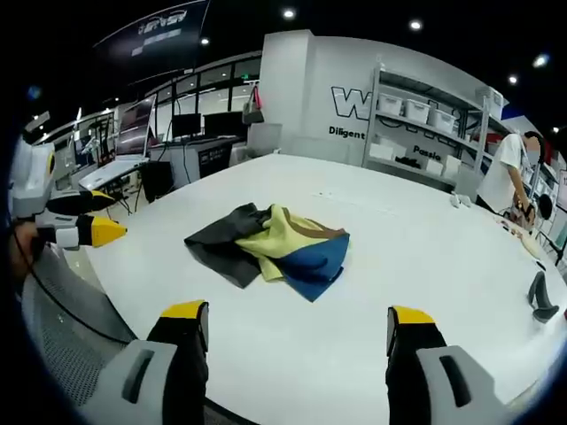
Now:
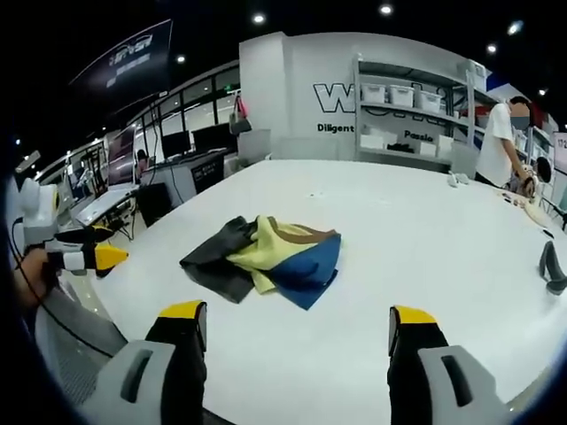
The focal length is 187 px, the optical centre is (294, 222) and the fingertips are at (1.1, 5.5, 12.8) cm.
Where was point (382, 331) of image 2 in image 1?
[381, 331]
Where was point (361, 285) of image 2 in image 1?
[364, 285]
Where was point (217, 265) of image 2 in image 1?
[224, 247]
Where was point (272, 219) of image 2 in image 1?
[286, 210]
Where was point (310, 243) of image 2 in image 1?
[321, 238]
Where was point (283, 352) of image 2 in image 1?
[286, 342]
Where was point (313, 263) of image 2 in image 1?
[323, 258]
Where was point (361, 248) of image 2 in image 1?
[367, 251]
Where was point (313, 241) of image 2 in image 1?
[323, 236]
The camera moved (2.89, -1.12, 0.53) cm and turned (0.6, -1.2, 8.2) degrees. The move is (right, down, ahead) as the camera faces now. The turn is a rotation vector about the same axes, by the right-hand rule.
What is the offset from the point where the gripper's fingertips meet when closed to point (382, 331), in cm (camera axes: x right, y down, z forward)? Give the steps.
Match in image 1: (381, 331)
Lens distortion: too large to triangulate
Depth by eye ≈ 19.3 cm
Right of the camera ≈ 11.4 cm
Down from the camera ≈ 14.2 cm
From the fingertips = (right, down, depth) - fingertips = (11.4, 14.2, 19.3) - (1.1, 5.5, 12.8) = (10.3, 8.7, 6.5) cm
If I closed now, would that point be between the fingertips? no
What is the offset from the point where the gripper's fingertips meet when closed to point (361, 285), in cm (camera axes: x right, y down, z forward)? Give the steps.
Match in image 1: (364, 285)
Lens distortion: too large to triangulate
Depth by eye ≈ 26.8 cm
Right of the camera ≈ 10.5 cm
Down from the camera ≈ 9.9 cm
From the fingertips = (right, down, depth) - fingertips = (10.5, 9.9, 26.8) - (1.1, 5.5, 12.8) = (9.4, 4.4, 14.0) cm
If I closed now, would that point be between the fingertips? no
